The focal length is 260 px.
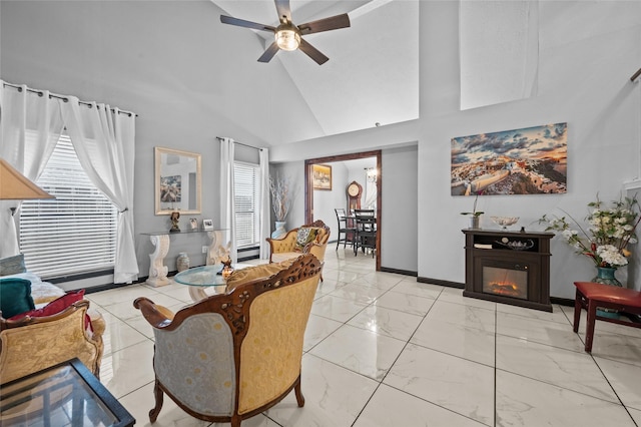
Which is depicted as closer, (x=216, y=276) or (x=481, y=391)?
(x=481, y=391)

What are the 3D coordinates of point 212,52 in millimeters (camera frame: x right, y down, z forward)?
(-2072, -3093, 4980)

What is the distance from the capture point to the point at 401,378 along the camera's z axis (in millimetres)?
1813

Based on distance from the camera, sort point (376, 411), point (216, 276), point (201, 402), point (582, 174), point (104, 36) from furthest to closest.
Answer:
1. point (104, 36)
2. point (582, 174)
3. point (216, 276)
4. point (376, 411)
5. point (201, 402)

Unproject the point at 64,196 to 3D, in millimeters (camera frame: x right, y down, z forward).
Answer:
(-3310, -214, 3348)

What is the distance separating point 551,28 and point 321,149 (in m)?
3.60

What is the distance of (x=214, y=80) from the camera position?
502cm

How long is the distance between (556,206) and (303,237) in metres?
3.42

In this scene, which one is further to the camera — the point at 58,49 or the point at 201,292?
the point at 58,49

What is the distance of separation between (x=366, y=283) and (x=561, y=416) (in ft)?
8.82

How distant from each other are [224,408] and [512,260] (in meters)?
3.44

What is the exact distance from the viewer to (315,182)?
788 centimetres

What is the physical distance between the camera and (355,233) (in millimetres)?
6359

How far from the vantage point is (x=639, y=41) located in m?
2.73

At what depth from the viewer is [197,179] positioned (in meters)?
4.74

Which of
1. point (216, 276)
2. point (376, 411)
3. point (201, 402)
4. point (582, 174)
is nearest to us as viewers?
point (201, 402)

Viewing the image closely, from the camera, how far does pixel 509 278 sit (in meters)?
3.21

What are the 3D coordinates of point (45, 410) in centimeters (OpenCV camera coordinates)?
(-99, 71, 94)

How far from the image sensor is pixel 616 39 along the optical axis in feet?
9.25

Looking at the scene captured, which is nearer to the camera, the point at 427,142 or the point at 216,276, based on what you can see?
the point at 216,276

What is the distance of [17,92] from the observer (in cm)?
294

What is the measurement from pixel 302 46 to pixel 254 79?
3.05m

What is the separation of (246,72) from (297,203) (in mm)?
3087
